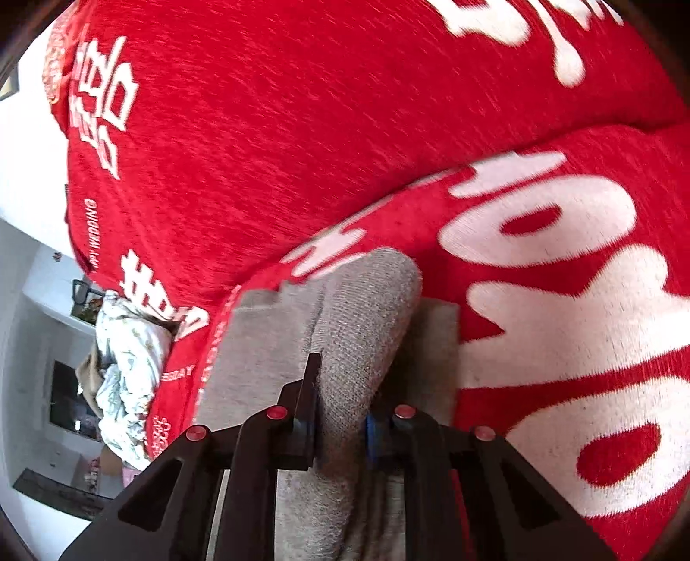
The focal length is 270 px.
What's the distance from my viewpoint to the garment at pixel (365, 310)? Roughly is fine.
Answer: around 11 cm
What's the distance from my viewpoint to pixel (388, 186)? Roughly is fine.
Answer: around 22 cm
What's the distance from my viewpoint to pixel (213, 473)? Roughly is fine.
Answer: around 6 cm
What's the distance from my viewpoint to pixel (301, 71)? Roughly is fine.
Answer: around 13 cm
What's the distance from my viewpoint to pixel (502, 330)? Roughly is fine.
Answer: around 11 cm
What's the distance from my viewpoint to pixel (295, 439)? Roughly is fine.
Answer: around 7 cm
